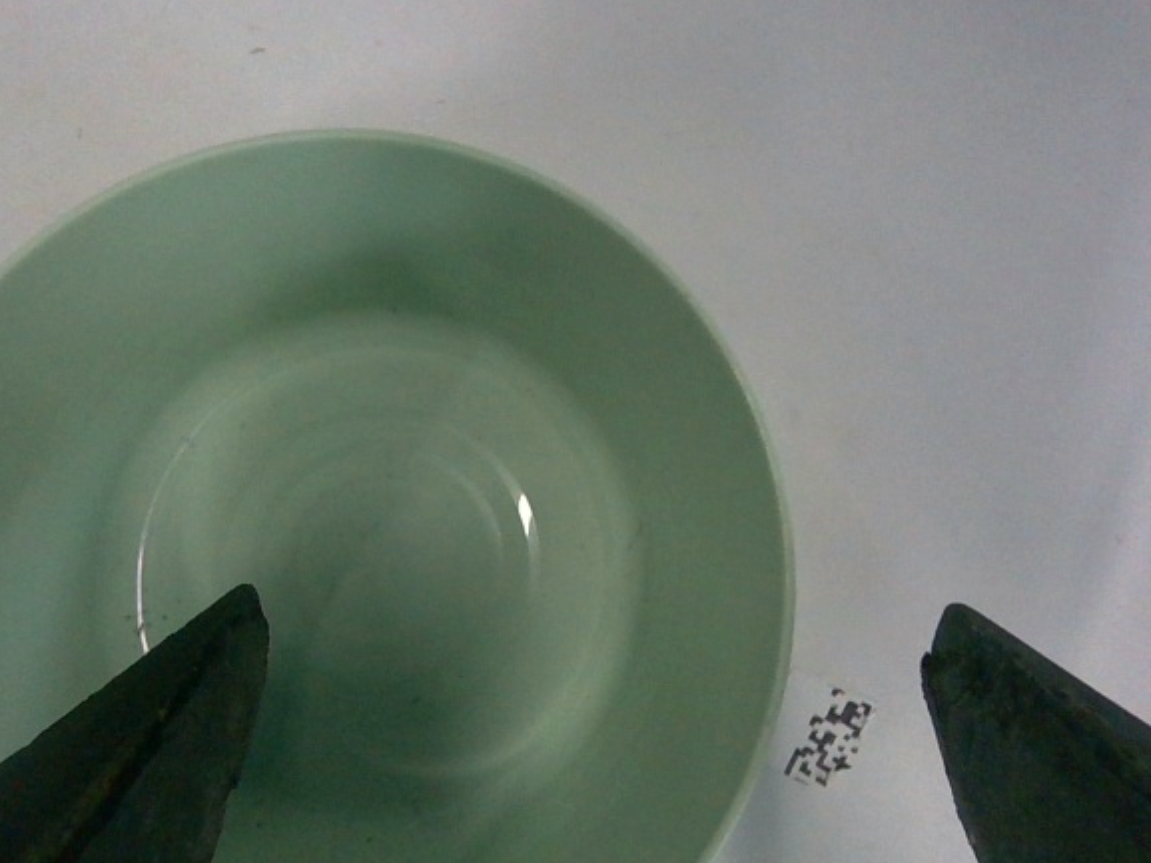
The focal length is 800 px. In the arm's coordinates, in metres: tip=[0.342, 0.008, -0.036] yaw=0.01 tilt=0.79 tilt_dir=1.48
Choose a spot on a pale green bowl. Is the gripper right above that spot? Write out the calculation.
Pale green bowl: at (360, 375)
Where the gripper would land: (555, 624)
Offset right in the image: about -0.039 m
Offset up in the image: about 0.046 m
Image right, in the arm's axes = (cos(yaw), sin(yaw)) = (cos(0.01), sin(0.01)) = (1.000, 0.010)
Image up, in the arm's axes = (-sin(yaw), cos(yaw)) = (-0.010, 1.000)
Move = offset right * image right + offset up * image up = -0.039 * (1.000, 0.010) + 0.046 * (-0.010, 1.000) = (-0.039, 0.046) m
Goal = tip + move = (0.342, 0.008) + (-0.039, 0.046) = (0.303, 0.054) m
Length of the move = sqrt((-0.039)^2 + 0.046^2) = 0.060 m
Lined up (within 0.02 m)? 0.060 >= 0.02, so no
